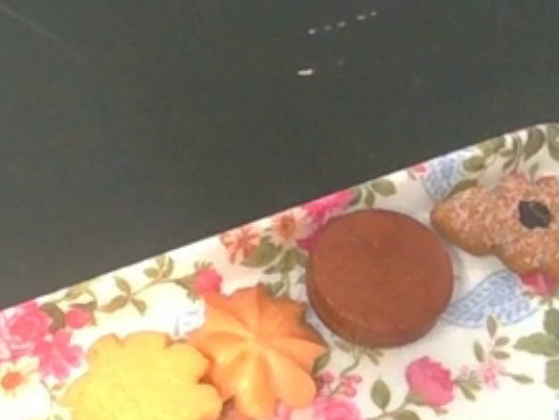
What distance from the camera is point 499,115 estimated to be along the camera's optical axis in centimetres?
34.6

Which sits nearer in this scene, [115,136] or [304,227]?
[304,227]

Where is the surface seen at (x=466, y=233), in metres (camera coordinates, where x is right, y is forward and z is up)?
(0.059, 0.305, -0.008)

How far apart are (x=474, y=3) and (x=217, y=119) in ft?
0.391

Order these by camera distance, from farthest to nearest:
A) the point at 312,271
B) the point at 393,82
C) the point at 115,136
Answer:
the point at 393,82, the point at 115,136, the point at 312,271

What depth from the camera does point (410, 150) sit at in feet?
1.097

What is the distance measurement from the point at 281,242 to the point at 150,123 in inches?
2.77

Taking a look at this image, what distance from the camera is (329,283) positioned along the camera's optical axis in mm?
283

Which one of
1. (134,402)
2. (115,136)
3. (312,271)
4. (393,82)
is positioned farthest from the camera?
(393,82)

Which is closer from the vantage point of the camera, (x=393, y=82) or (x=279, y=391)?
(x=279, y=391)

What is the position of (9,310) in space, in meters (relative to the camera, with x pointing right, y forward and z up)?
(-0.084, 0.271, -0.031)

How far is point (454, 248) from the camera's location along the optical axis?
1.023 feet

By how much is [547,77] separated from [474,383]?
0.130 metres

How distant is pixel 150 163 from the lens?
32.2cm

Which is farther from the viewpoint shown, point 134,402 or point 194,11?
point 194,11

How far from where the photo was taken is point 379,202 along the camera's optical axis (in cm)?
30.9

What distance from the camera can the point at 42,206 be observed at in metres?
0.308

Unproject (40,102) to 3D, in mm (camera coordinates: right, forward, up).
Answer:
(-90, 331, 40)

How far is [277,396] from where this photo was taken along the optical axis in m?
0.275

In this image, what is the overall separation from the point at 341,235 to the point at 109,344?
0.081m

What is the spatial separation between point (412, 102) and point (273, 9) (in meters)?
0.068

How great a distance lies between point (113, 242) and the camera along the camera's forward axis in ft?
0.997

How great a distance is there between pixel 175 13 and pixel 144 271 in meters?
0.123
